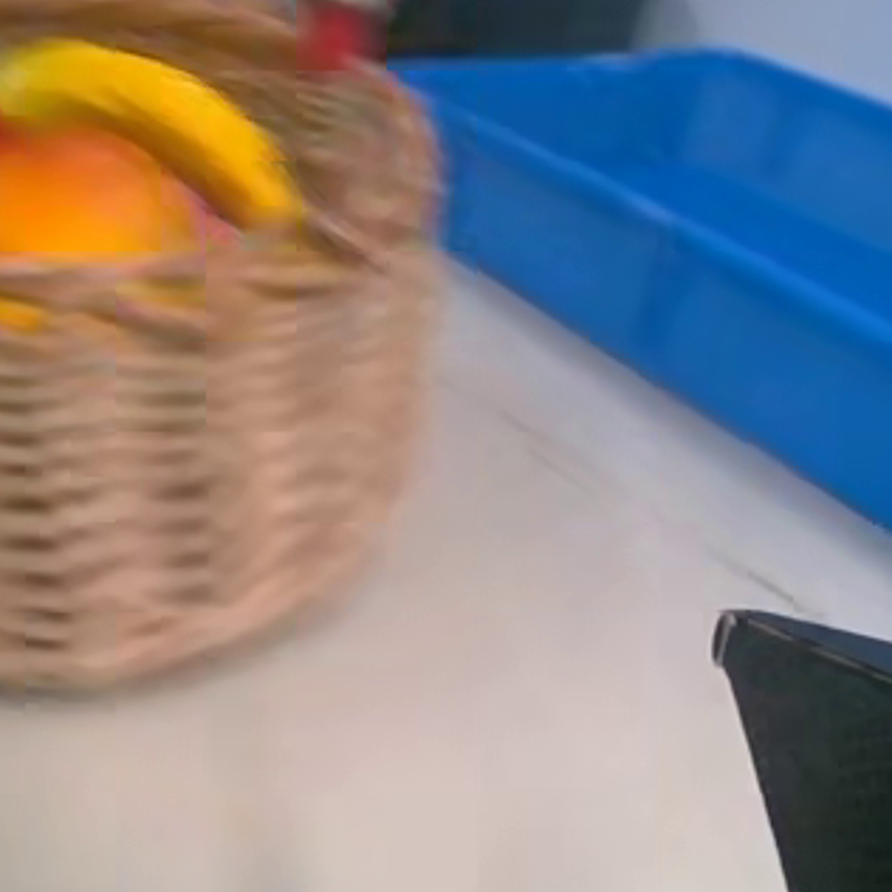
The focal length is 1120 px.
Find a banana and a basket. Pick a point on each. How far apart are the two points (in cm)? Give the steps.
Banana: pixel (43, 86), depth ≈ 33.1 cm
Basket: pixel (131, 481), depth ≈ 21.6 cm
Gap in the image plane ≈ 13.3 cm
Depth gap = 33.1 − 21.6 = 11.5 cm
Straight-line distance = √(gap in the image plane² + depth gap²) = √(13.3² + 11.5²) = 17.6 cm
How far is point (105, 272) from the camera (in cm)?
19.4
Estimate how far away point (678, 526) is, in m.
0.348
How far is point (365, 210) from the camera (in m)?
0.223
